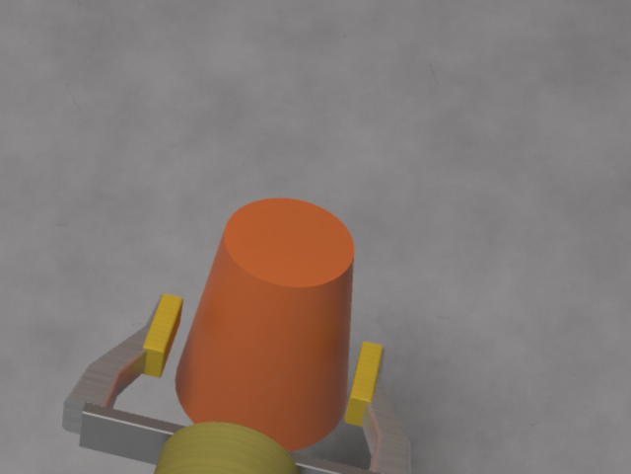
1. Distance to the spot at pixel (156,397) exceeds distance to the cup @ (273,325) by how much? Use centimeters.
The depth gap between the cup @ (273,325) and the farther spot at pixel (156,397) is 29.0 cm.
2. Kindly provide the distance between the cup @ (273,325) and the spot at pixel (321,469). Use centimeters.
Going straight from the cup @ (273,325) to the spot at pixel (321,469) covers 6.8 cm.
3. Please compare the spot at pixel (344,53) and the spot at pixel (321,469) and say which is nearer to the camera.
Out of the spot at pixel (344,53) and the spot at pixel (321,469), closest to the camera is the spot at pixel (321,469).
